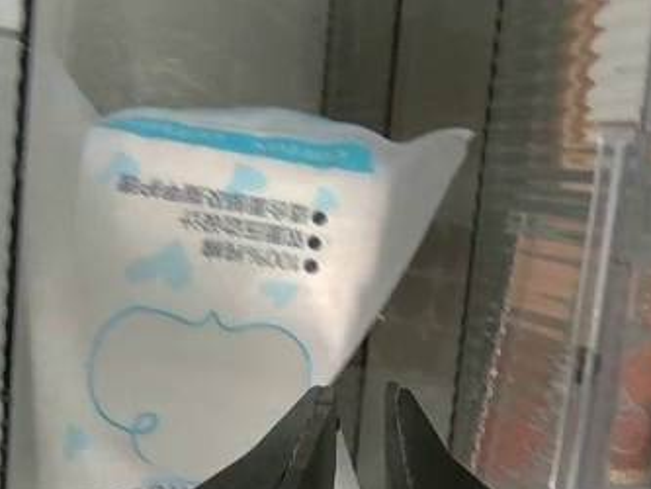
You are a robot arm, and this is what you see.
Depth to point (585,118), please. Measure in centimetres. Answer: 16.8 centimeters
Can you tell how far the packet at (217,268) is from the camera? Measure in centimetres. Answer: 15.9 centimeters
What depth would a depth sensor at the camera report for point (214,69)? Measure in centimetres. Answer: 26.3 centimeters
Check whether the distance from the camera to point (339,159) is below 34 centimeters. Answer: yes
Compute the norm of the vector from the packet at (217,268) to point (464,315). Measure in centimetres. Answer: 6.1 centimeters
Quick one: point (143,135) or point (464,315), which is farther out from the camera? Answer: point (464,315)
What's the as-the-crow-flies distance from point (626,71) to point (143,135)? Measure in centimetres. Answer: 10.4 centimeters
